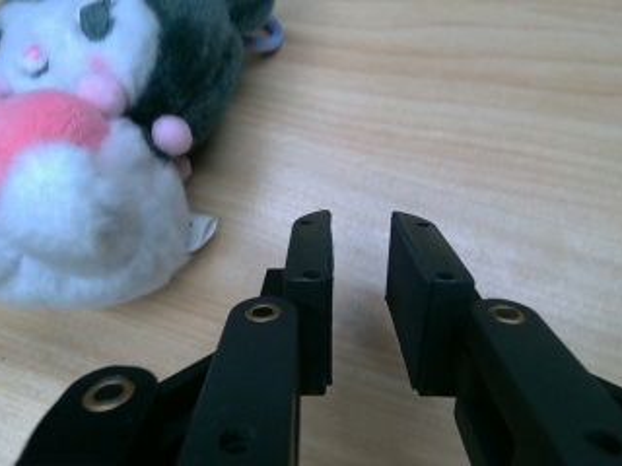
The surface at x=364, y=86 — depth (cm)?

15.1

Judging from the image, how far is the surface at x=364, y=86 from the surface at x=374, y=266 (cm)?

6.9

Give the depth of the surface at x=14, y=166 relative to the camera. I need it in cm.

7.9

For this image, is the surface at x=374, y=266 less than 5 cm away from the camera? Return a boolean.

false

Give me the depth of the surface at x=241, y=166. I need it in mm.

140

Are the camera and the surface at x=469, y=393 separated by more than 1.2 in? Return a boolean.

true

